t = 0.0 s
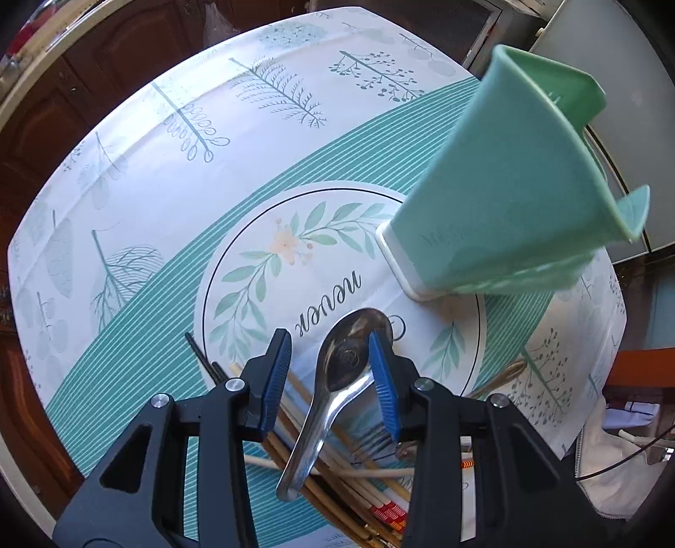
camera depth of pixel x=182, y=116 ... 198 mm.
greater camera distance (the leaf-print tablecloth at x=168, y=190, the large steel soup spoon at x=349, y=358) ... The leaf-print tablecloth.
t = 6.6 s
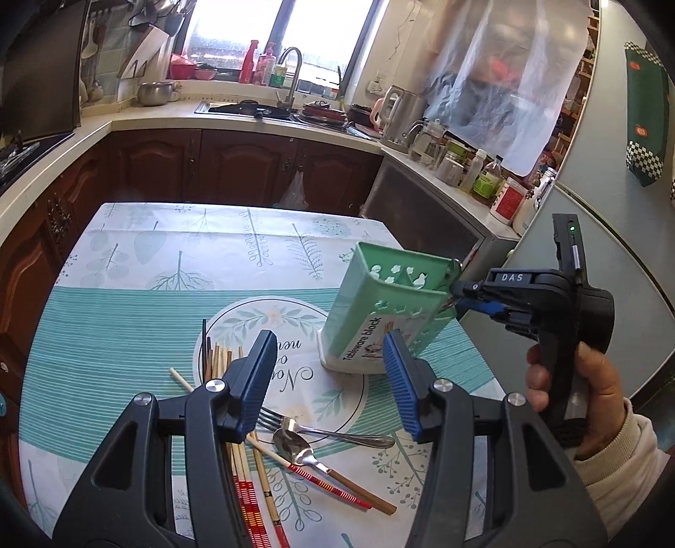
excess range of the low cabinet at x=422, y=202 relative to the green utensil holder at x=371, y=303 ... 614 mm.
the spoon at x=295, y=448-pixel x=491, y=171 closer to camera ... The spoon at x=295, y=448.
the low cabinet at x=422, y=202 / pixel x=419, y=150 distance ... 312 mm.
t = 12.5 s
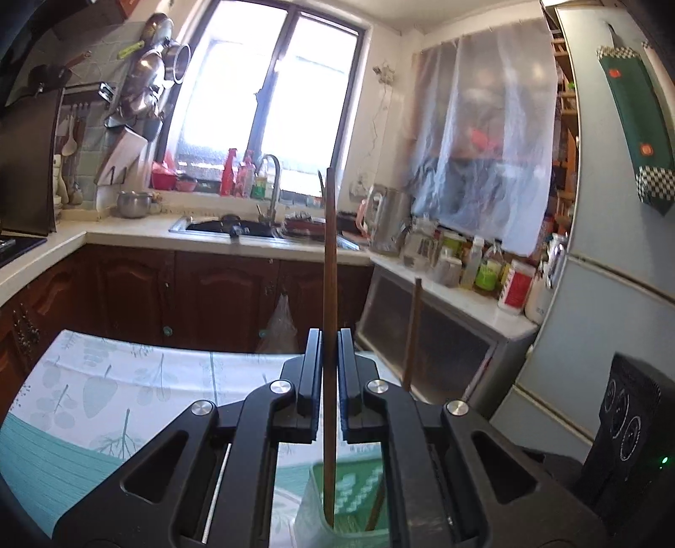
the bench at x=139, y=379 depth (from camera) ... 272 mm.
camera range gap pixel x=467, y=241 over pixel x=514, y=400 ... 454 mm.
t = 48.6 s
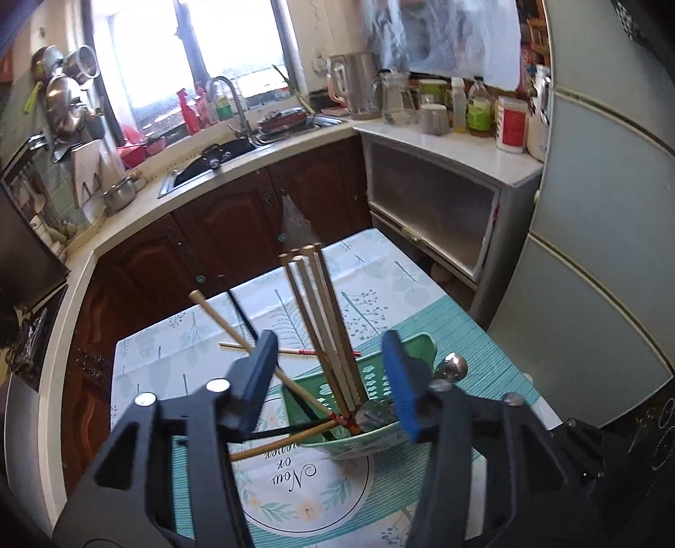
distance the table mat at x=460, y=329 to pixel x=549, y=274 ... 309 mm.
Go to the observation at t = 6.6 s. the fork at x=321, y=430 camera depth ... 212 mm.
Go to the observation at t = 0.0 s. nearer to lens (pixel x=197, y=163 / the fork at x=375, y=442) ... The fork at x=375, y=442.
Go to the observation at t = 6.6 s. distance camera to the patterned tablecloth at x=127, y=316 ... 231 mm.
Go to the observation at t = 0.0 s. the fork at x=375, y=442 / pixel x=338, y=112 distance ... 274 mm.
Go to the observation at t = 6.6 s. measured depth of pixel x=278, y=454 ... 186 mm.
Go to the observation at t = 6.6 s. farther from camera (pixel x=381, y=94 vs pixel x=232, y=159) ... Pixel x=381, y=94.
